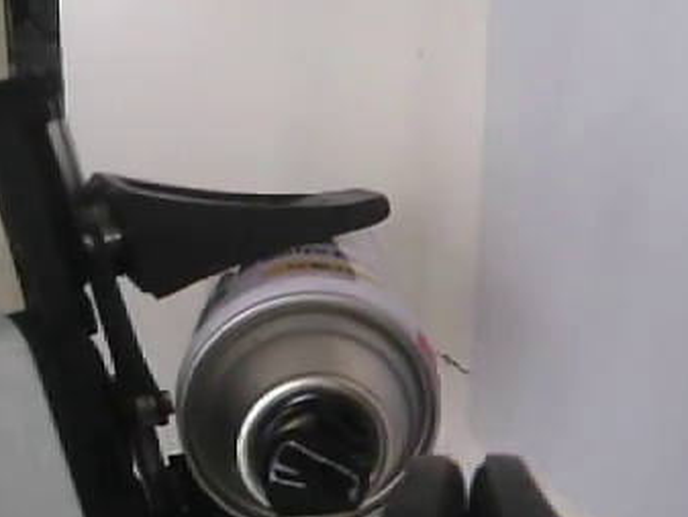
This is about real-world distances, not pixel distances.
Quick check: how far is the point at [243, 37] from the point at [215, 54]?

~4.8 centimeters

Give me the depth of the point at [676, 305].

~30.0 centimeters

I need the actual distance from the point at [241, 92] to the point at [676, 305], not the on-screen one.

~34.7 centimeters

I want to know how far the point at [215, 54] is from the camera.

~62.0 centimeters

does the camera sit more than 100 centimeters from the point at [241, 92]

no

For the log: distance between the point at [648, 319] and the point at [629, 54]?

~8.3 centimeters

